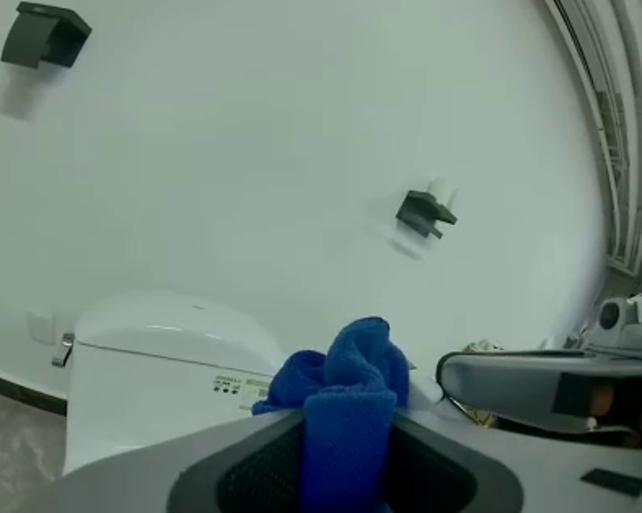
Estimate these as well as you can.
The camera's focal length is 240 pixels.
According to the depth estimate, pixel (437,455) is 0.06 m from the camera.
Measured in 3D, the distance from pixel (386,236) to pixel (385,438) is 0.70 m.
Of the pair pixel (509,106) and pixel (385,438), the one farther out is pixel (509,106).
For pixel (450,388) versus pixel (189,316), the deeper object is pixel (189,316).
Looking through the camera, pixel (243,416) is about 0.40 m away.
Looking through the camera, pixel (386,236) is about 0.74 m away.
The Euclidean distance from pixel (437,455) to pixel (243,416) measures 0.45 m.
